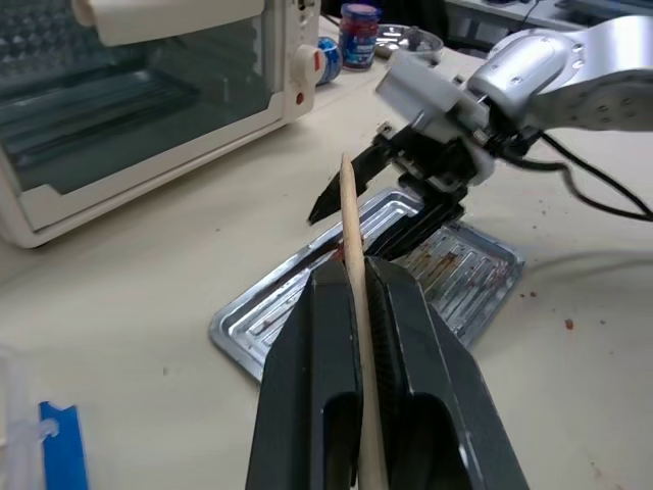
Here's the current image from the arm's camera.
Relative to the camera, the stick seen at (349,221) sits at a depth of 0.114 meters.
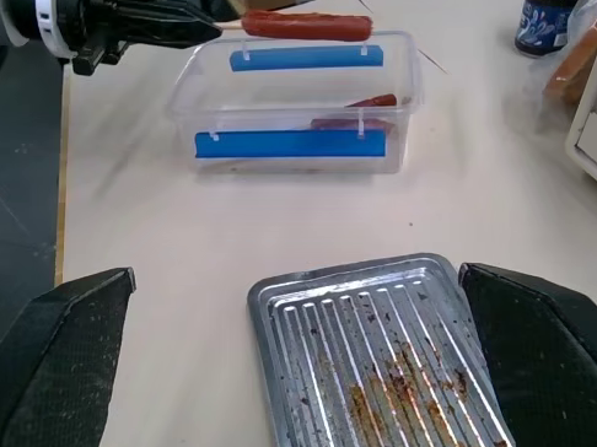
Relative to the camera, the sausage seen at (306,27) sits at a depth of 0.322 meters.
